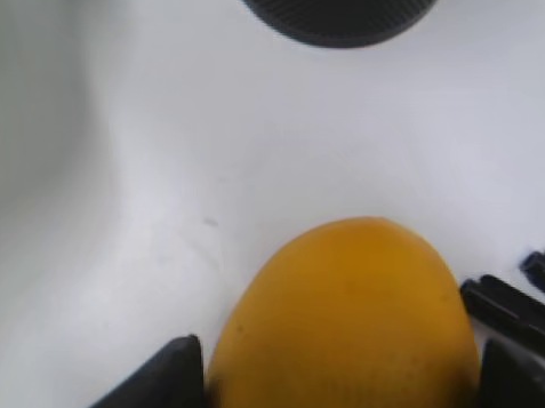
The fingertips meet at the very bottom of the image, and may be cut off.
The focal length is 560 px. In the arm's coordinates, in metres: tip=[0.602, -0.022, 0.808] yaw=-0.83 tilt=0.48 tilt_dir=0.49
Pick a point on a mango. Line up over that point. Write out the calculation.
Mango: at (345, 377)
Spot straight below the gripper: (340, 396)
Offset right in the image ≈ -0.002 m
Offset up in the image ≈ 0.007 m
Image right, in the arm's axes = (cos(yaw), sin(yaw)) = (cos(-0.83), sin(-0.83)) = (0.675, -0.738)
Image up, in the arm's axes = (-sin(yaw), cos(yaw)) = (0.738, 0.675)
Move = offset right · image right + offset up · image up = -0.002 · (0.675, -0.738) + 0.007 · (0.738, 0.675) = (0.004, 0.006) m
Target = tip + move = (0.602, -0.022) + (0.004, 0.006) = (0.606, -0.016) m
Distance to move = √(0.004² + 0.006²) = 0.007 m
Lined up already (within 0.02 m)? 0.007 < 0.02, so yes
